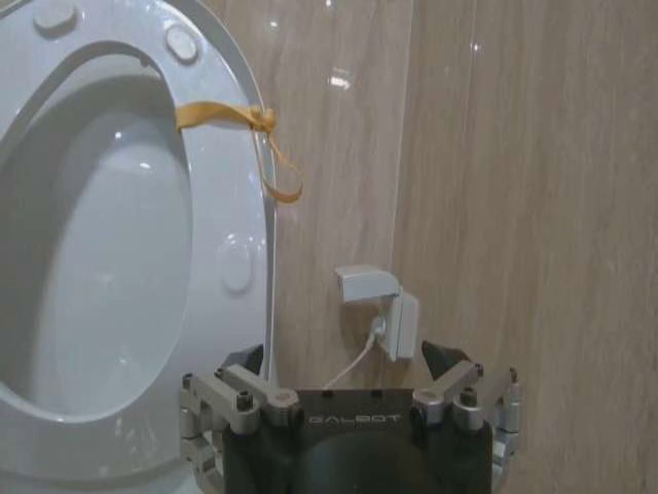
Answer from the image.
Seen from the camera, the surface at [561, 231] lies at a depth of 38 cm.
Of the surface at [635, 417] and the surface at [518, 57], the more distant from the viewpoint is the surface at [518, 57].
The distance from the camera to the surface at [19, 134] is 33 cm.
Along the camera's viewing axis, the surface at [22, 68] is 34 cm out.
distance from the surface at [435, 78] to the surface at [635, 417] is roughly 57 cm
